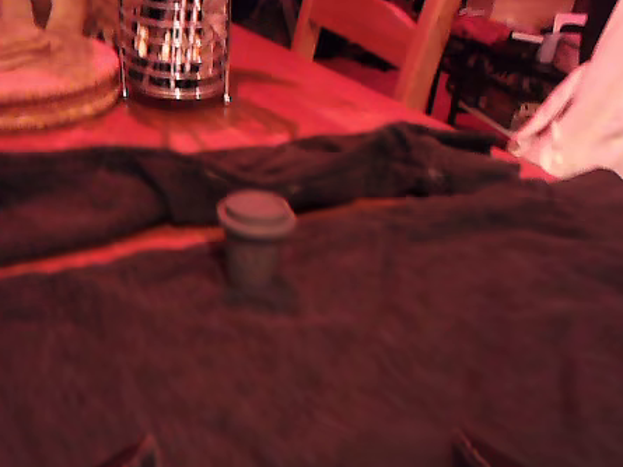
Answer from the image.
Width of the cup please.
roughly 0.029 m

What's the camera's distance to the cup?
roughly 0.277 m

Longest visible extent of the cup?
roughly 0.044 m

